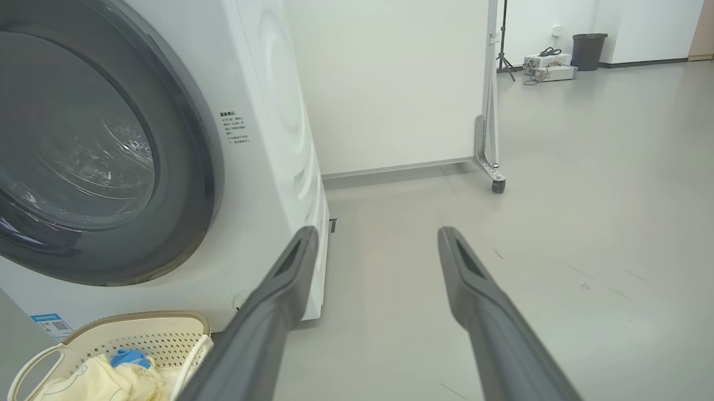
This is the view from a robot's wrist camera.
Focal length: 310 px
What is the distance between the camera and the basket @ column 154, row 340?
a: 57.5 cm
b: 26.6 cm
Answer:
a
Pixel column 422, row 197 is less than 80 cm from camera, true?
a: No
b: Yes
Answer:
a
How far do you reckon the machine @ column 271, row 138 is from the basket @ column 154, row 340?
a: 46.0 cm
b: 73.3 cm
Answer:
a
